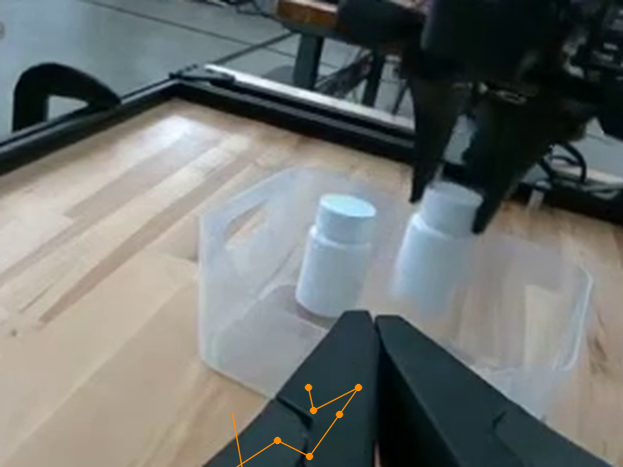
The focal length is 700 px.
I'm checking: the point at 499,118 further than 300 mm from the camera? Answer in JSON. {"value": true}
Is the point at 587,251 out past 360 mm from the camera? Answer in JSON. {"value": true}
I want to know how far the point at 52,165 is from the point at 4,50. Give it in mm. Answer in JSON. {"value_mm": 3693}
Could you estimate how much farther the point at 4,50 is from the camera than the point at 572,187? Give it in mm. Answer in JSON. {"value_mm": 3101}
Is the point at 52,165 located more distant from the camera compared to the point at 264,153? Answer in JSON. {"value": false}
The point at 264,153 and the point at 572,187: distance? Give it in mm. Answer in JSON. {"value_mm": 328}
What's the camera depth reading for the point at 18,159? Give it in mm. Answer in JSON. {"value_mm": 571}
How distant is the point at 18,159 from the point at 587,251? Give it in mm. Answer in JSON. {"value_mm": 513}
